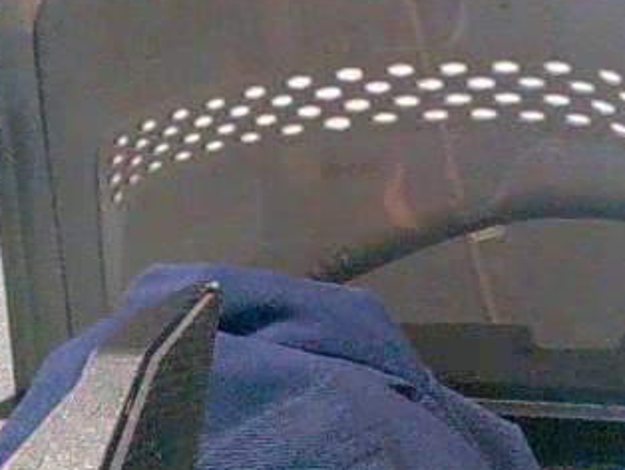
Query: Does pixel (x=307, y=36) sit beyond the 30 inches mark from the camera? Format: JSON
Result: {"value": false}
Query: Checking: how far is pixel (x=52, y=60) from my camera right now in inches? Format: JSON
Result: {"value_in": 17.4}
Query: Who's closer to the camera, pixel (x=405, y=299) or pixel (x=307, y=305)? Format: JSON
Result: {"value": "pixel (x=307, y=305)"}
